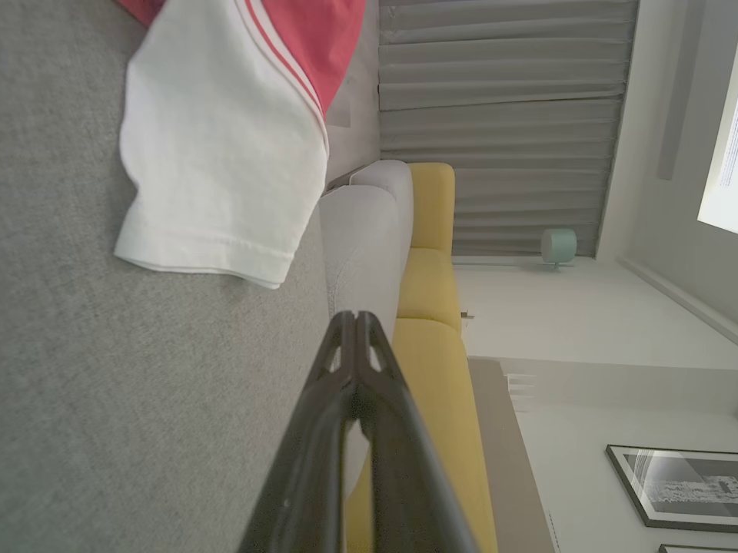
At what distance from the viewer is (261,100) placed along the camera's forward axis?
16.2cm

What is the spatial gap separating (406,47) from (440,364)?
297.2 cm

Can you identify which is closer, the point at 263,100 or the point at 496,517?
the point at 263,100

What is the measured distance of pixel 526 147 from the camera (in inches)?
136.68

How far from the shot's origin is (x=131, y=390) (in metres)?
0.13

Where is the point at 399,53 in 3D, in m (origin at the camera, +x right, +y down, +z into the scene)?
(0.262, -1.936, 3.330)

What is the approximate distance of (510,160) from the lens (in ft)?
11.57

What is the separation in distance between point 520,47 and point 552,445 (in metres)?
3.10

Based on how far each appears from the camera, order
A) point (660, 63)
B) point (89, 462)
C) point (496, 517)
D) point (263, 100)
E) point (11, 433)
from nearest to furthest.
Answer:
point (11, 433)
point (89, 462)
point (263, 100)
point (496, 517)
point (660, 63)

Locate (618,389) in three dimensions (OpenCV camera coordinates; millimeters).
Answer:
(1308, 596, 1971)

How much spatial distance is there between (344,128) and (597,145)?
97.79 inches

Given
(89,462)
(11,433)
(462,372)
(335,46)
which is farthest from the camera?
(462,372)

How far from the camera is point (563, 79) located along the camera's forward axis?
3245 millimetres

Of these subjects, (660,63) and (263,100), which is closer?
(263,100)

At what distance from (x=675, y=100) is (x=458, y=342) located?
2878mm

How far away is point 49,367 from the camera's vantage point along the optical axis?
0.10m

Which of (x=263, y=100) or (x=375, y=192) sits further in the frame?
(x=375, y=192)

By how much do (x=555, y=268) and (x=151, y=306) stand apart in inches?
149.22

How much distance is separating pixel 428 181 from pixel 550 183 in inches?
55.57

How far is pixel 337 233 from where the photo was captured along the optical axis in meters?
0.86

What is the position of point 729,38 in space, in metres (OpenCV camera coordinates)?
(2.312, -1.534, 2.411)

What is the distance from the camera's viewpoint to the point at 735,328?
7.312 ft

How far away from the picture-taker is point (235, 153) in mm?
168
